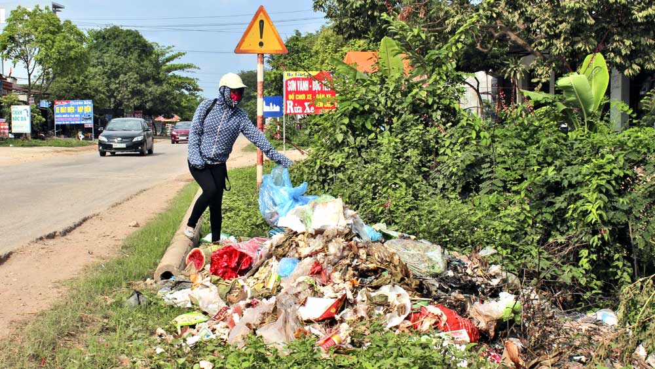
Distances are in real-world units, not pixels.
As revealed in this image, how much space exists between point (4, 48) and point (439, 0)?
92.1 feet

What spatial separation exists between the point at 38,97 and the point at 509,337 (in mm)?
42829

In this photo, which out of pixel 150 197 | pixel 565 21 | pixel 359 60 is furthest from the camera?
pixel 359 60

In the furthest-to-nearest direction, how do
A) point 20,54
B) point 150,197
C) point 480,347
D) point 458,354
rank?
point 20,54
point 150,197
point 480,347
point 458,354

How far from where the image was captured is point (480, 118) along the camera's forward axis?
25.6 feet

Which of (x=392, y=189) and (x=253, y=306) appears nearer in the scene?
(x=253, y=306)

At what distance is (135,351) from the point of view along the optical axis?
155 inches

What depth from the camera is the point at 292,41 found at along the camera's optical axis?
112ft

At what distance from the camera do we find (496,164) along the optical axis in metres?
6.76

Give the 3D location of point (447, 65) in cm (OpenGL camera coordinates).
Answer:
(156, 155, -825)

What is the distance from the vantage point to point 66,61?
3797 centimetres

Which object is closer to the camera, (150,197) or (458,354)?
(458,354)

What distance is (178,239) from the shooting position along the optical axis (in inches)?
270

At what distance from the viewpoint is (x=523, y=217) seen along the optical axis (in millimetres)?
5977

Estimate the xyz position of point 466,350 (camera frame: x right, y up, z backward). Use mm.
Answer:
(825, -982, -3736)

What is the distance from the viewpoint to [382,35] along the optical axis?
19.7m

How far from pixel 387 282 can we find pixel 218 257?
1740 mm

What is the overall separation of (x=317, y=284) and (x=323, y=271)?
192mm

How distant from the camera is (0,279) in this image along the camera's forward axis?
557 centimetres

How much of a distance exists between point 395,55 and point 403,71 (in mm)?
262

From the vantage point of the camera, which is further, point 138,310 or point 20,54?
point 20,54

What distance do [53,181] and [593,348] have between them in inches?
491

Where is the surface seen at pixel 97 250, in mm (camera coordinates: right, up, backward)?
(-2574, -732, -7047)
